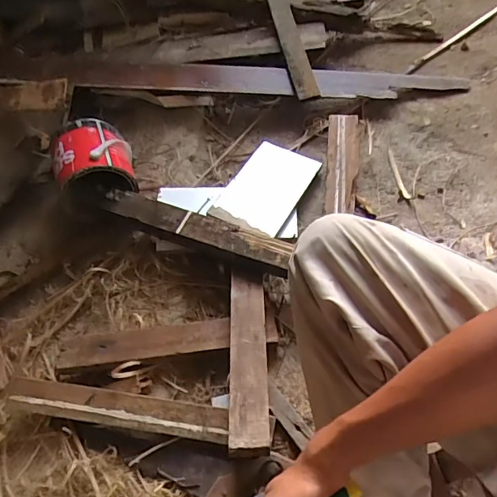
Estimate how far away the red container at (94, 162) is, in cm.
95.5
